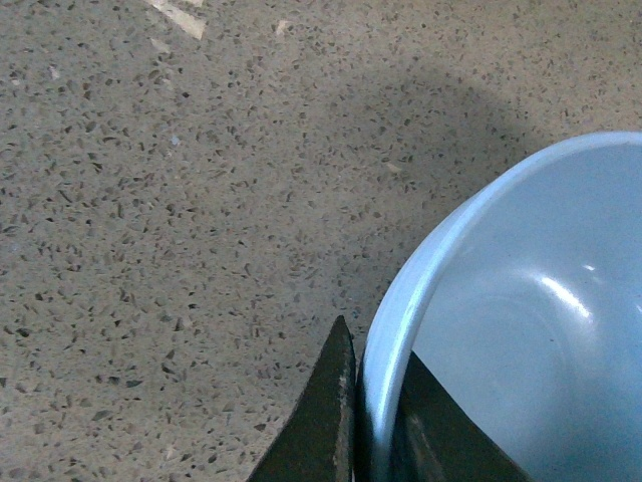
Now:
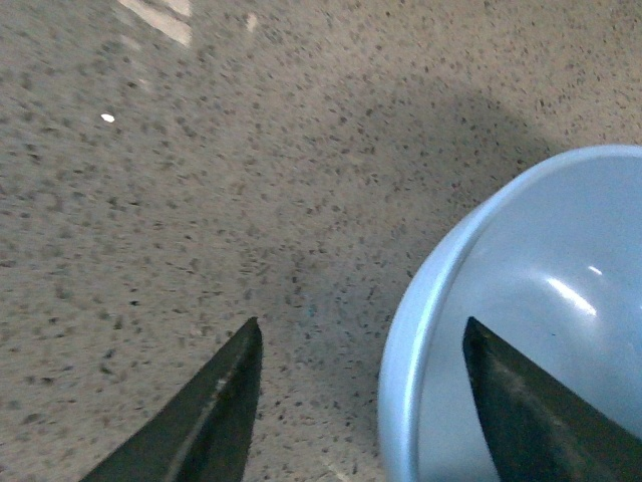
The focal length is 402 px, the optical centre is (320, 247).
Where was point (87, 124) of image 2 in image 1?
[144, 133]
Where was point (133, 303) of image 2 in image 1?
[191, 306]
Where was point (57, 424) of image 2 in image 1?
[124, 419]
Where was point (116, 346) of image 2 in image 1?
[176, 347]
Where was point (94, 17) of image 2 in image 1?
[149, 30]
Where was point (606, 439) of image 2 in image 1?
on the gripper
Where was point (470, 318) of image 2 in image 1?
on the gripper
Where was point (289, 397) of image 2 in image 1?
hidden
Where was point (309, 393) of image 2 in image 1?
hidden
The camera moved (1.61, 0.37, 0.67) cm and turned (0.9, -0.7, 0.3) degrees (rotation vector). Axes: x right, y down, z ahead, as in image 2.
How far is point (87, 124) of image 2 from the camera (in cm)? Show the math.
In image 1: (144, 133)
Lens distortion: small
Without the rotation = (144, 133) rotated by (-0.9, 0.7, -0.3) degrees = (150, 141)
Parallax in x = 150 - 87 = 63 px
Pixels from centre = 150 - 320 = -170 px
Depth = (focal length * move right - pixels from centre * move ahead) / parallax = (402 * 1.61 - (-170) * 0.67) / 63 = (647.22 - (-113.9)) / 63 = 761.12 / 63 = 12.1 cm
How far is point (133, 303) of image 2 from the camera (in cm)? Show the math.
In image 1: (191, 306)
Lens distortion: small
Without the rotation = (191, 306) rotated by (-0.9, 0.7, -0.3) degrees = (196, 313)
Parallax in x = 196 - 133 = 63 px
Pixels from centre = 196 - 320 = -124 px
Depth = (focal length * move right - pixels from centre * move ahead) / parallax = (402 * 1.61 - (-124) * 0.67) / 63 = (647.22 - (-83.08)) / 63 = 730.3 / 63 = 11.6 cm
